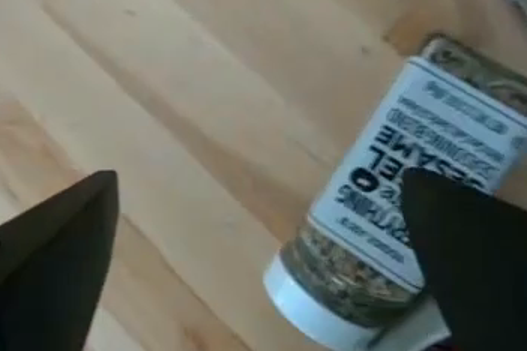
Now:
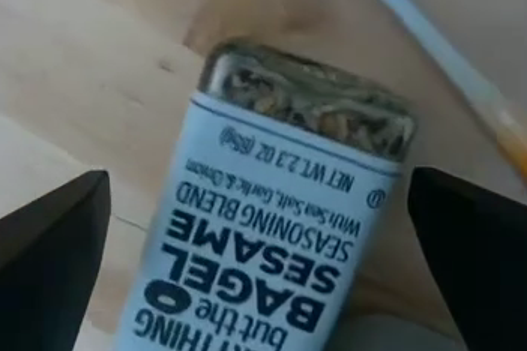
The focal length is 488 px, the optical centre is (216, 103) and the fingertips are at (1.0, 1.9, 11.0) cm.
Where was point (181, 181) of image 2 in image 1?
[392, 108]
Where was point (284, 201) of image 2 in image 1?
[456, 132]
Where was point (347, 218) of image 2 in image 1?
[496, 151]
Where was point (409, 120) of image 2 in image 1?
out of view
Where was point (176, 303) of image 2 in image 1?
[368, 185]
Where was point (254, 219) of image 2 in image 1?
[433, 140]
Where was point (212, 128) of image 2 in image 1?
[421, 79]
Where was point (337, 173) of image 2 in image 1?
[496, 121]
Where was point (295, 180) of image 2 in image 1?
[467, 121]
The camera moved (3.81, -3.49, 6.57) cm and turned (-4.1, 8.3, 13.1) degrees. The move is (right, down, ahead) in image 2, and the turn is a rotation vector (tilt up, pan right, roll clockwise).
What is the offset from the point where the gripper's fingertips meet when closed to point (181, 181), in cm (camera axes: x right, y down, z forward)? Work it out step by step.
Match in image 1: (392, 108)
Lens distortion: small
With the camera's turn undone = (392, 108) rotated by (4.1, -8.3, -13.1) degrees = (310, 43)
Shift in y = 43 - 181 = -138 px
Pixels from centre = 43 - 103 = -60 px
Depth = (focal length * move down - pixels from centre * move ahead) / shift = (488 * (-3.49) - (-60) * 6.57) / (-138) = (-1703.12 - (-394.2)) / (-138) = -1308.92 / (-138) = 9.5 cm
Right of the camera = (x - centre x) * depth / focal length = (181 - 216) * 9.5 / 488 = -0.7 cm
Down from the camera = (y - centre y) * depth / focal length = (181 - 103) * 9.5 / 488 = 1.5 cm
From the fingertips = (right, down, depth) - fingertips = (-0.7, 1.5, 9.5) - (1.0, 1.9, 11.0) = (-1.7, -0.4, -1.5) cm
Between the fingers? yes
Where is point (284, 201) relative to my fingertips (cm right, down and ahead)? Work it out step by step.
Match in image 1: (456, 132)
Lens distortion: small
With the camera's turn undone = (456, 132) rotated by (4.1, -8.3, -13.1) degrees = (371, 52)
Shift in y = 52 - 201 = -149 px
Pixels from centre = 52 - 103 = -51 px
Depth = (focal length * move down - pixels from centre * move ahead) / shift = (488 * (-3.49) - (-51) * 6.57) / (-149) = (-1703.12 - (-335.07)) / (-149) = -1368.05 / (-149) = 9.2 cm
Right of the camera = (x - centre x) * depth / focal length = (284 - 216) * 9.2 / 488 = 1.3 cm
Down from the camera = (y - centre y) * depth / focal length = (201 - 103) * 9.2 / 488 = 1.8 cm
From the fingertips = (right, down, depth) - fingertips = (1.3, 1.8, 9.2) - (1.0, 1.9, 11.0) = (0.3, -0.1, -1.8) cm
Between the fingers? yes
